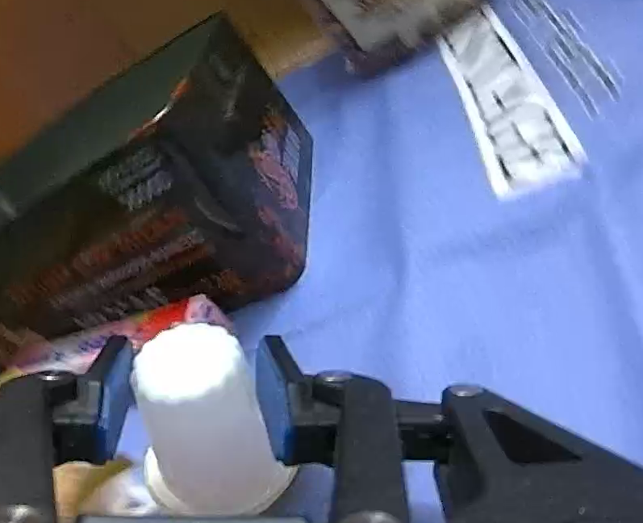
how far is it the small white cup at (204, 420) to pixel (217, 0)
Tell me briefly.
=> The distance is about 14.2 in.
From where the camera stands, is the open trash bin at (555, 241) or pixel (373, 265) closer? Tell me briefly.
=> This photo doesn't show any open trash bin.
